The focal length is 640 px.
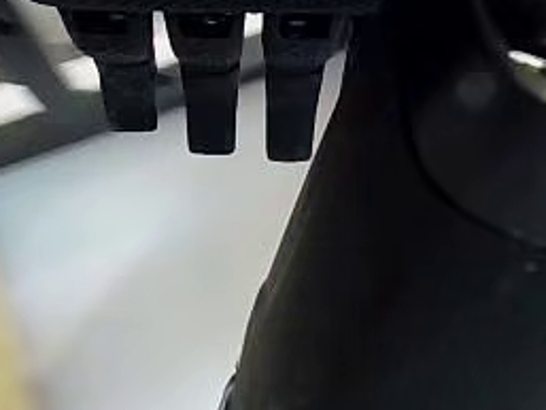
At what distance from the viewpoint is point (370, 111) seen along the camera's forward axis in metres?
0.064

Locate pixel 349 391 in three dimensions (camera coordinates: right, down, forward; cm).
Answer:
(0.9, 2.1, 7.6)

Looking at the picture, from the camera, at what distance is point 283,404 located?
3.30 inches

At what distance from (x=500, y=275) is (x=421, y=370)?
0.050 ft

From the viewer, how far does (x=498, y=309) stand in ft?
0.210

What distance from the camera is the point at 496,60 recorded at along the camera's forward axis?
5.3 cm

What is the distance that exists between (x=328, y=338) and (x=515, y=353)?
20mm

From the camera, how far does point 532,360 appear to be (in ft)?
0.221

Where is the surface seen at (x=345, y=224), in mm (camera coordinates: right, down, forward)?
(8, 2, 69)

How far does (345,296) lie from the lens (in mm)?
71

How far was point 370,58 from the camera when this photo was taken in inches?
2.51

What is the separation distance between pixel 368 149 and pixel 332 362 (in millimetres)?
26

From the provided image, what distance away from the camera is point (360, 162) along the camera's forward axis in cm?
6.5

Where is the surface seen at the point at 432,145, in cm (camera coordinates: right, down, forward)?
(1.5, -0.5, 5.8)

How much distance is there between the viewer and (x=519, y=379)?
0.227 feet
